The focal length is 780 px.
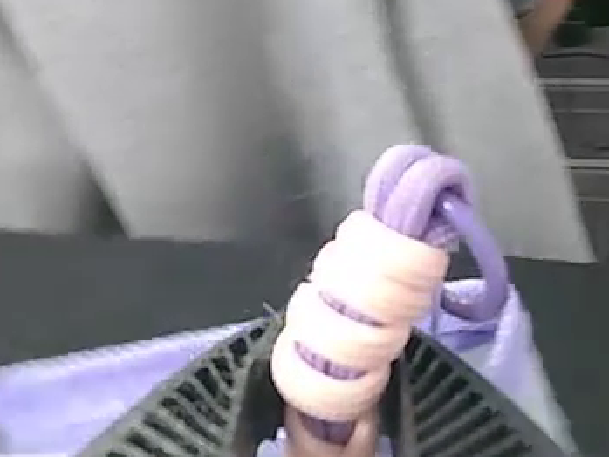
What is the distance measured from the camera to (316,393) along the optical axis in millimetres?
114

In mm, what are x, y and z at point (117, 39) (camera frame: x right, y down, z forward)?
(-119, -121, 516)

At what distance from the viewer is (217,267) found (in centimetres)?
46.3

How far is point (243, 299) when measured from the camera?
44.7 cm

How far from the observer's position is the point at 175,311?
0.454 metres

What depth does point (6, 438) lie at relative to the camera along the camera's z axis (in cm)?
43.4

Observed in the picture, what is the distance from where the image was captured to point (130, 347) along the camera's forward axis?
44.7 cm

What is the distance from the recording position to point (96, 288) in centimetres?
47.6

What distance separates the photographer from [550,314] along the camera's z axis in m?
0.394

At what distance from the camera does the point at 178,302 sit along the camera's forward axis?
45.6 cm

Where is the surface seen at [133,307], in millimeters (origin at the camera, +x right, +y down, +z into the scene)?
(-96, 45, 462)

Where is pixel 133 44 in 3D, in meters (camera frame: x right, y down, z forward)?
(-0.109, -0.119, 0.518)
